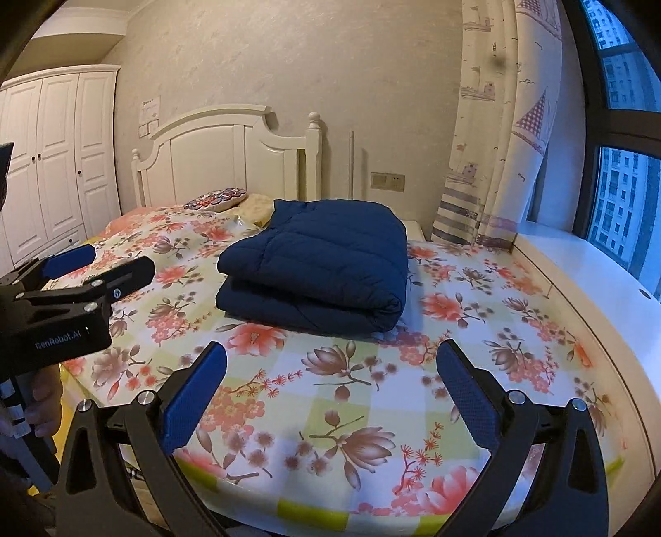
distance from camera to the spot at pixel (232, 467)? about 16.4 centimetres
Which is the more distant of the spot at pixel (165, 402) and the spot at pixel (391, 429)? the spot at pixel (391, 429)
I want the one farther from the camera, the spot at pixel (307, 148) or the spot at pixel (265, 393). the spot at pixel (307, 148)
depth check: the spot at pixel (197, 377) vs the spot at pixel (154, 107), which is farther the spot at pixel (154, 107)
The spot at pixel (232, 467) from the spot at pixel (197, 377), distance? about 16.5 centimetres
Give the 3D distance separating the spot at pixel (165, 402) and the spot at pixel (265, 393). about 20.4 centimetres
